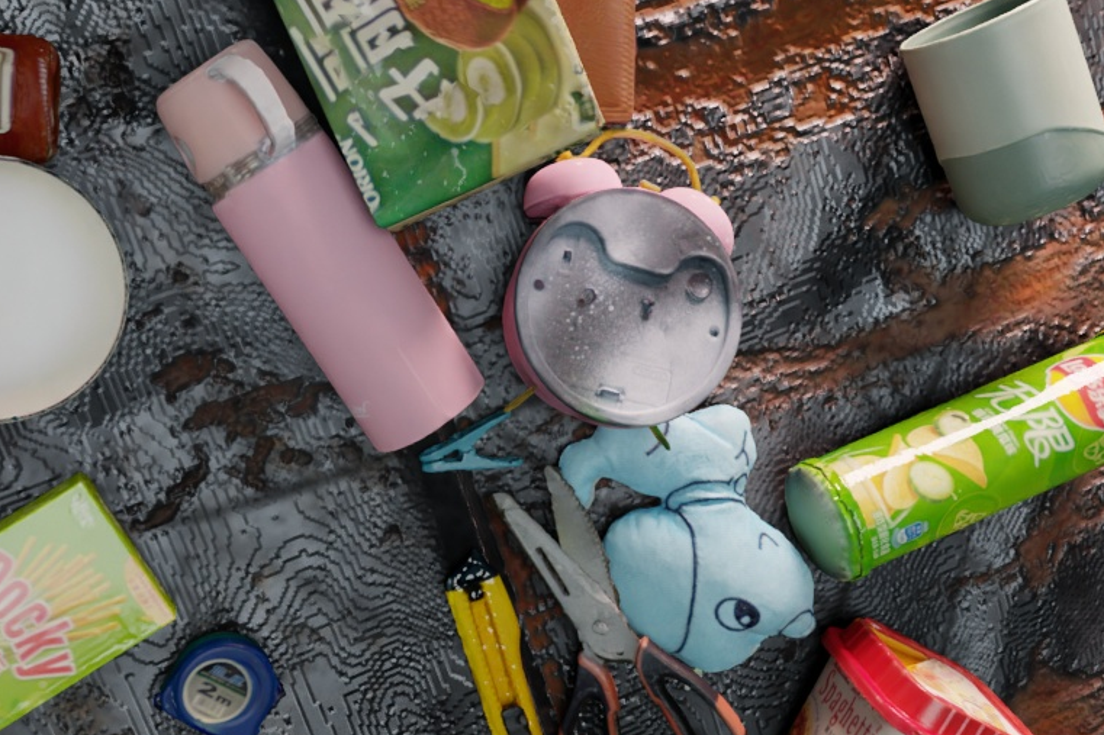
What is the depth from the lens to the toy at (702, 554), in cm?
72.1
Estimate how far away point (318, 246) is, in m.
0.595
